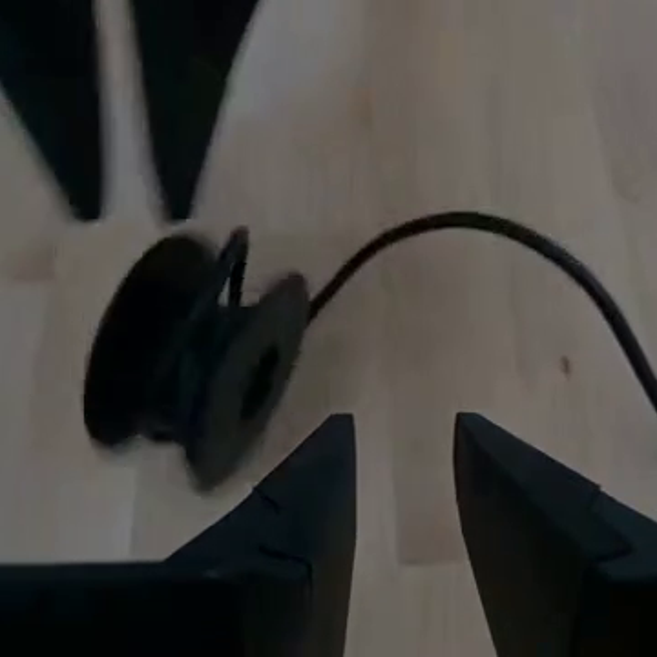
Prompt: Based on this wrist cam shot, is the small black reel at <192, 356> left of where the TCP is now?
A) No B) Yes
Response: B

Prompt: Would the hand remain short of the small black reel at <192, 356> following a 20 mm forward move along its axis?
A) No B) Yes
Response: B

